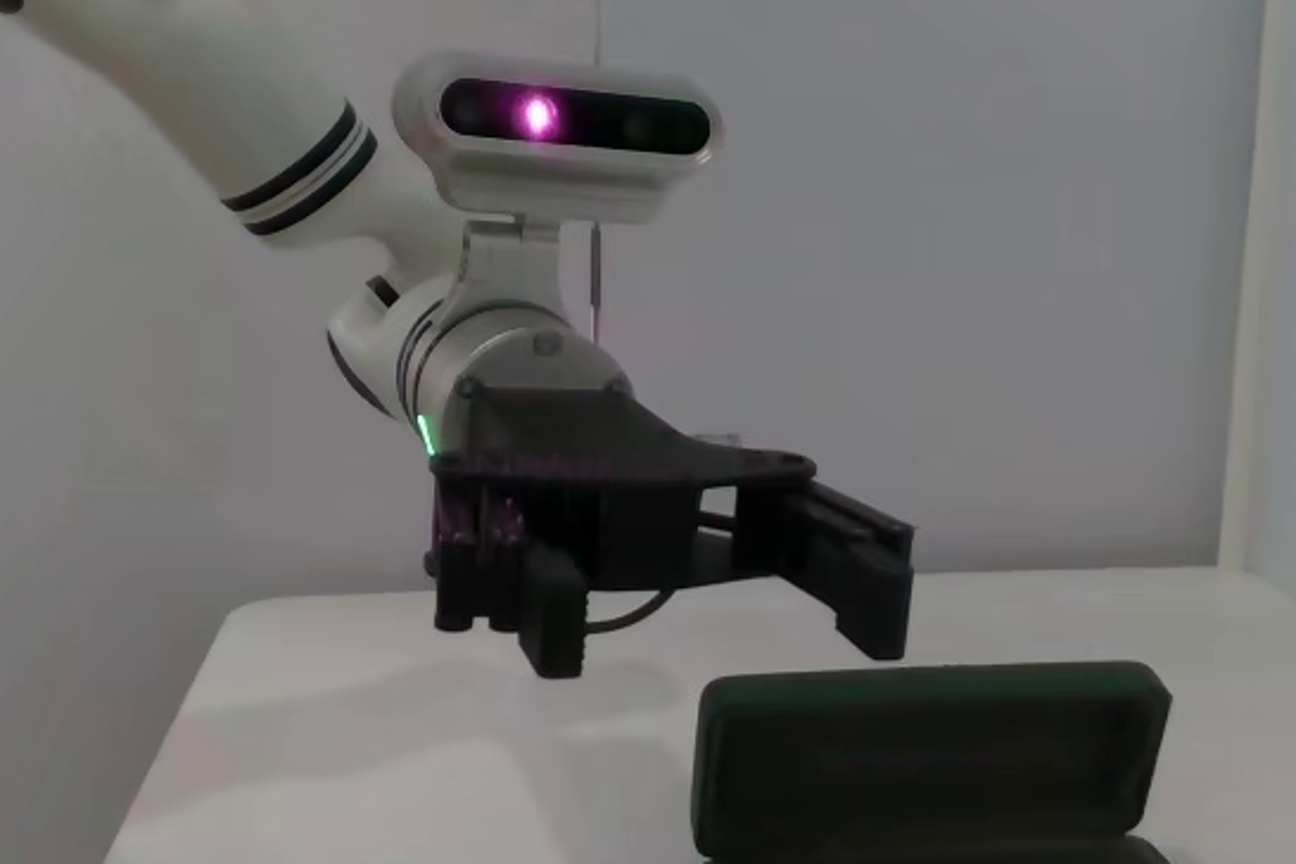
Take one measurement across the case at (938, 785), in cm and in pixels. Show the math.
Real size ≈ 17.1 cm
Opposite edges: (694, 785), (1150, 785)
Apparent size = 1150 - 694 = 456 px
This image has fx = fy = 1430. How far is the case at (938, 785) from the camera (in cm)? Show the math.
Distance = focal length · real size / apparent size = 1430 · 17.1 / 456 = 53.6 cm
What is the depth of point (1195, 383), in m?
0.878
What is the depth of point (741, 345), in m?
0.819
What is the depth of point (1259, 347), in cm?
85.5
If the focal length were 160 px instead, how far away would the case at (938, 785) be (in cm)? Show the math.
Distance = focal length · real size / apparent size = 160 · 17.1 / 456 = 6.0 cm
